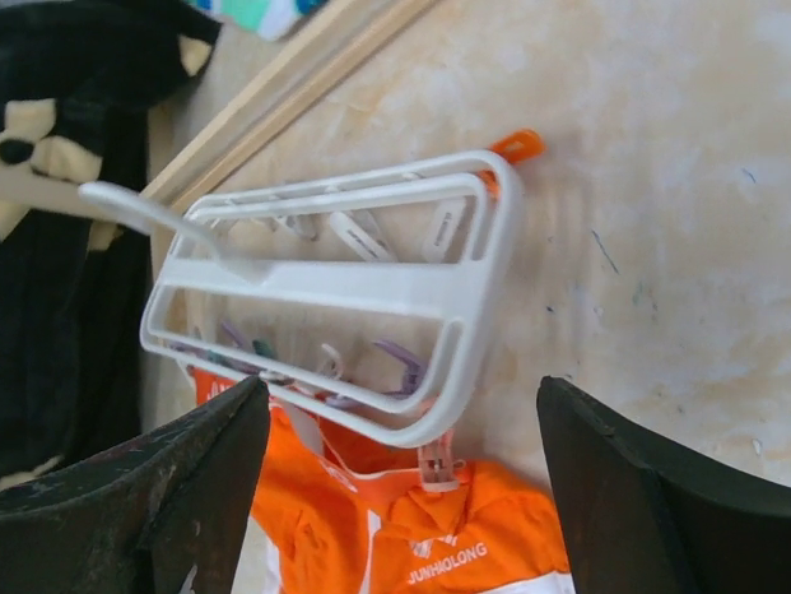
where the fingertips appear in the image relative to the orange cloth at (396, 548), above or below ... Above.
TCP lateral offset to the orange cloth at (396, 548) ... Left 0.4 inches.
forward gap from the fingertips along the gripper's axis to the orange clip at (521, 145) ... 5.9 inches.
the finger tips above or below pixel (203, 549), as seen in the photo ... Above.
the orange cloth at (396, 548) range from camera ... 12.6 inches.
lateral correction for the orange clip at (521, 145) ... Right.
